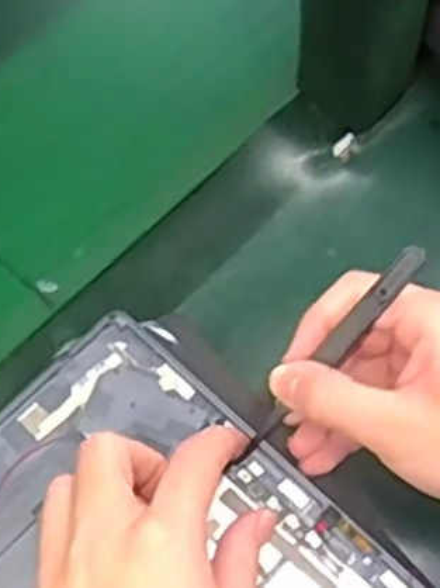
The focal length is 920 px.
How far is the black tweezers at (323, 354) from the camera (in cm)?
37.1
